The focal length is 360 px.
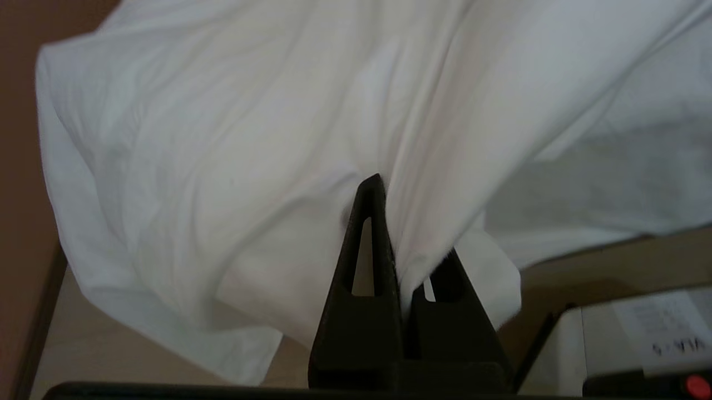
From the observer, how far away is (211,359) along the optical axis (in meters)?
0.46

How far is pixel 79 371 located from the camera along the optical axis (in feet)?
3.12

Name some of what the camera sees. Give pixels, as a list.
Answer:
- duvet (267,138)

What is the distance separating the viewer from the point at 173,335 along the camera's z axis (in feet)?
1.44

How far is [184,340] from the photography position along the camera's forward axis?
0.45 meters
